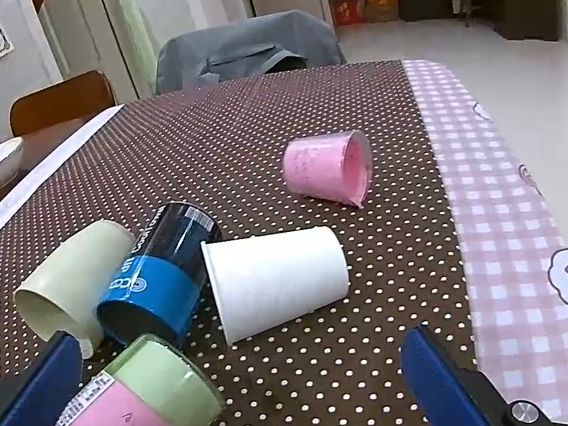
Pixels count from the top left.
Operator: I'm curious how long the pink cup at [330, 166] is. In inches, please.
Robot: 3.3 inches
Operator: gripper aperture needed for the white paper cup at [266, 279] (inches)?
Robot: 2.2 inches
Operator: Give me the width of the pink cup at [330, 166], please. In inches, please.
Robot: 2.3 inches
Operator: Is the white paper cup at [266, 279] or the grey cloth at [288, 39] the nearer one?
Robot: the white paper cup
